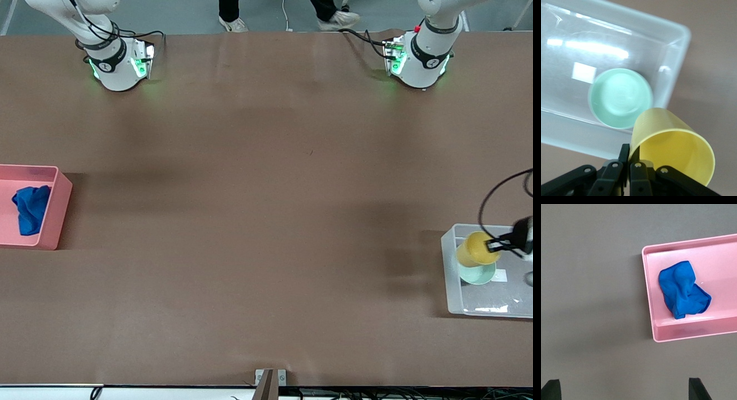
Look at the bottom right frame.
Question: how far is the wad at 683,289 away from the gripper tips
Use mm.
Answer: Roughly 422 millimetres

